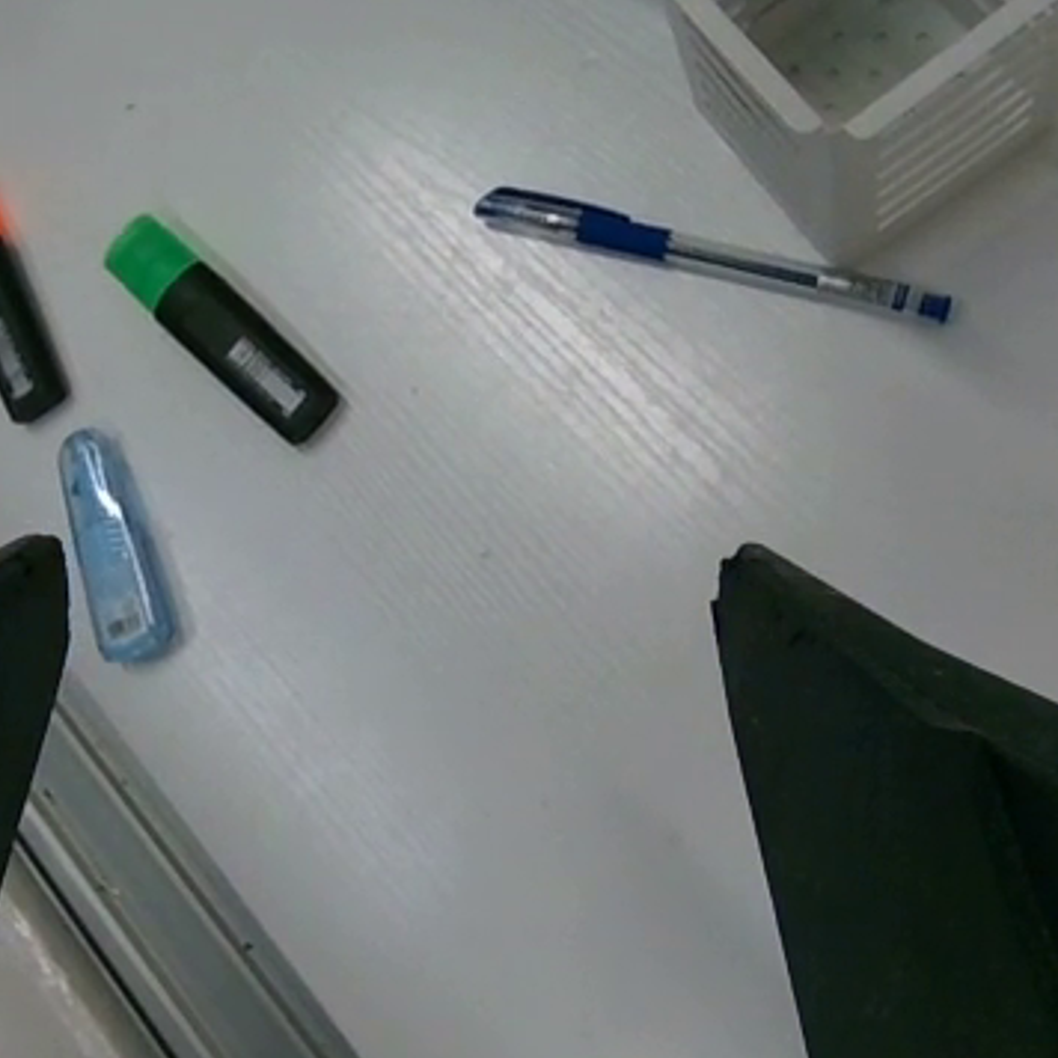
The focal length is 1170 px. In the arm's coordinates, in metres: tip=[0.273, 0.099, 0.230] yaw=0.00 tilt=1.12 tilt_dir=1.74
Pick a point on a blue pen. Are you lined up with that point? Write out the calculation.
Blue pen: at (702, 257)
Where the gripper would land if it went straight down: (651, 631)
Gap right in the image ≈ 0.021 m
Gap up in the image ≈ 0.113 m
Image right, in the arm's axes = (cos(yaw), sin(yaw)) = (cos(0.00), sin(0.00)) = (1.000, 0.000)
Image up, in the arm's axes = (-sin(yaw), cos(yaw)) = (0.000, 1.000)
Move = gap right · image right + gap up · image up = 0.021 · (1.000, 0.000) + 0.113 · (0.000, 1.000) = (0.021, 0.113) m
Goal = tip + move = (0.273, 0.099) + (0.021, 0.113) = (0.294, 0.212) m
Length of the move = √(0.021² + 0.113²) = 0.115 m
Lined up (within 0.02 m)? 0.115 ≥ 0.02, so no
